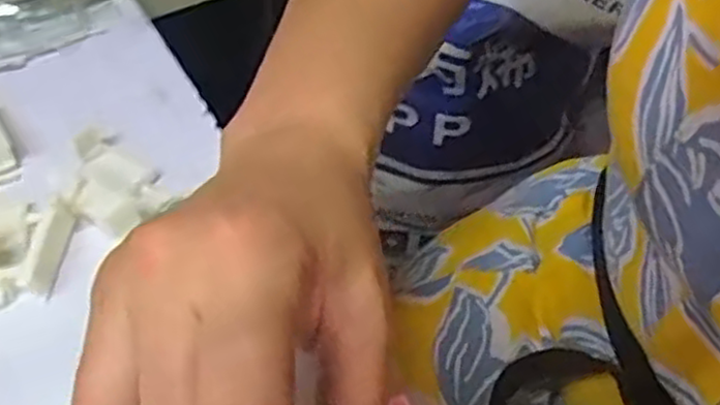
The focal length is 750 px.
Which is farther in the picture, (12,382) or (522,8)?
(522,8)

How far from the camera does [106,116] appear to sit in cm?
38.4

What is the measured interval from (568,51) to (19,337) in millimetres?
570

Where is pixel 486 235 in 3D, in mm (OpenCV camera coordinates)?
(76, 19, 444)

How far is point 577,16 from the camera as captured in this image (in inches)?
24.94

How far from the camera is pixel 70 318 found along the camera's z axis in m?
0.322

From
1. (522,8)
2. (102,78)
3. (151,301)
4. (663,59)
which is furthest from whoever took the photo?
(522,8)

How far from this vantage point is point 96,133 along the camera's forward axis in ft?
1.226

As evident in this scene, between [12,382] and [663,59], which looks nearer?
[663,59]

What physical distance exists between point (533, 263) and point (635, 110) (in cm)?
18.5

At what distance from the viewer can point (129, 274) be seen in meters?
0.194

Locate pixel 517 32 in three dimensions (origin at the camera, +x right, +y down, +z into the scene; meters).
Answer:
(0.146, -0.157, 0.679)

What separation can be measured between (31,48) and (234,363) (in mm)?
306

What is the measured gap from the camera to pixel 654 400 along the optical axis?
0.344m

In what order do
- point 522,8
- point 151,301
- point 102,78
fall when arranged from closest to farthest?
point 151,301 → point 102,78 → point 522,8

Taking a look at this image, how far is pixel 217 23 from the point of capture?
1.668ft

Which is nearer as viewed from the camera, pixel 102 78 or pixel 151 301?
pixel 151 301

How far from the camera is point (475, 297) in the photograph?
1.331 ft

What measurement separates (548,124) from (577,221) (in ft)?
1.312

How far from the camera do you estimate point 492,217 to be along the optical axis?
463 millimetres

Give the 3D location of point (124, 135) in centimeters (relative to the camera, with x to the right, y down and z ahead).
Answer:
(-11.7, -3.4, 37.9)

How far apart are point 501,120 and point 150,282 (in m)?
0.605

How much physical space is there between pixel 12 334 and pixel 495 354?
0.229m
